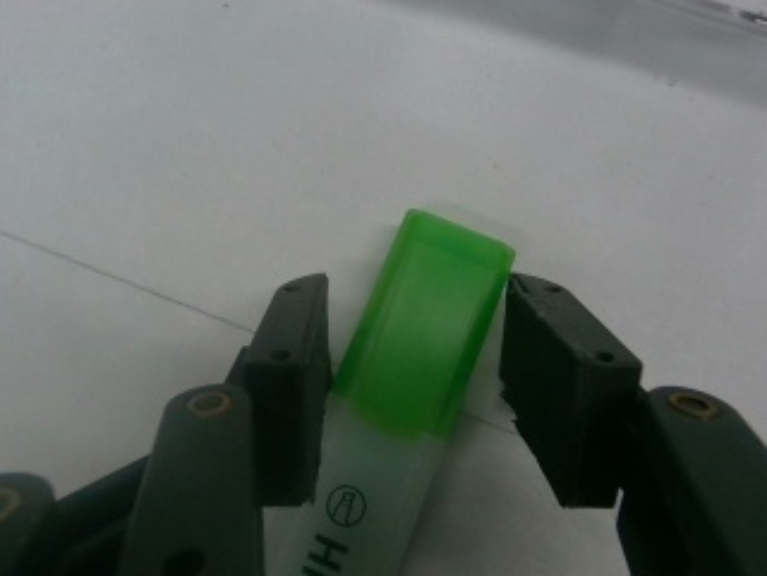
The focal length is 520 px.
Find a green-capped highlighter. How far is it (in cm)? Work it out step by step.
Pixel: (394, 402)
Edges: (335, 388), (449, 432)
Size in the image = √((449 - 335)² + (432 - 388)²) = 122 px
Real size ≈ 2.2 cm
Depth = focal length · real size / size in the image = 520 · 2.2 / 122 = 9.4 cm
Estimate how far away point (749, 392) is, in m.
0.108
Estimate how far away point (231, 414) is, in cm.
6.2
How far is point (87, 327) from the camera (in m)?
0.110
